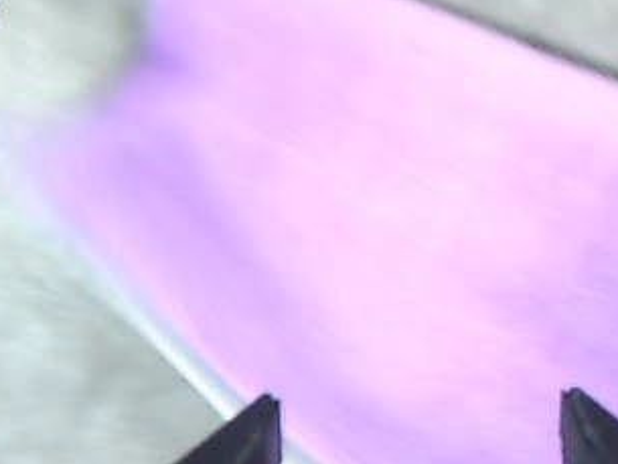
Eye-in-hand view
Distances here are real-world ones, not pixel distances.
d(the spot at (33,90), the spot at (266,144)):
13.2 cm
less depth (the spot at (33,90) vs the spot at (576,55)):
the spot at (576,55)
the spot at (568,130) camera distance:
22.3 cm
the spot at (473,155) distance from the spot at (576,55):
3.7 cm
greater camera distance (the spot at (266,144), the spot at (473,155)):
the spot at (266,144)
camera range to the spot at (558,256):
21.7 cm
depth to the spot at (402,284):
24.2 cm
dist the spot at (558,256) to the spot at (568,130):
3.2 cm
